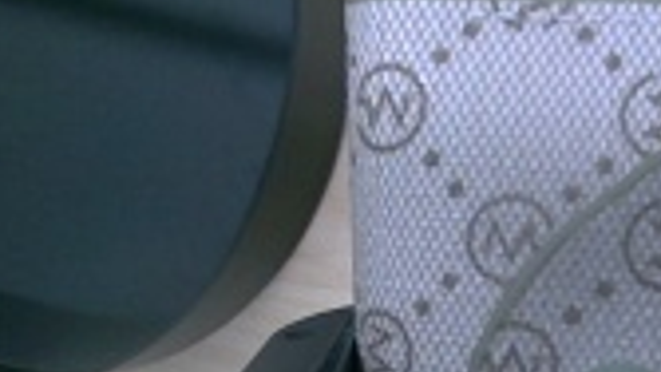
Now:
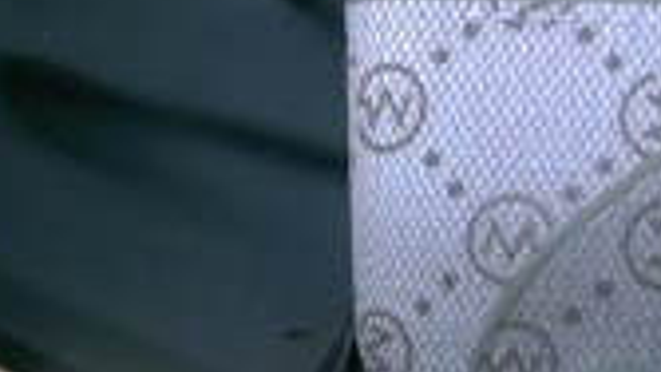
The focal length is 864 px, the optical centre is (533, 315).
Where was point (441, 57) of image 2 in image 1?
moved
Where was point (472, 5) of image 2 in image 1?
moved
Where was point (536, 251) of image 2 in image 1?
moved
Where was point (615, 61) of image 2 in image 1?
moved
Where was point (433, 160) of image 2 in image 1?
moved
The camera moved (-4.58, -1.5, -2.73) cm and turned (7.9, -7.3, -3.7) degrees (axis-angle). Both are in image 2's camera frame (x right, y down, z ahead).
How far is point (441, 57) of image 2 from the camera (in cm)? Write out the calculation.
Match in image 1: it moved, so can't triangulate
Depth by eye ≈ 7.2 cm
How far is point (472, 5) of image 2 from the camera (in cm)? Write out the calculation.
Match in image 1: it moved, so can't triangulate
Depth by eye ≈ 7.1 cm
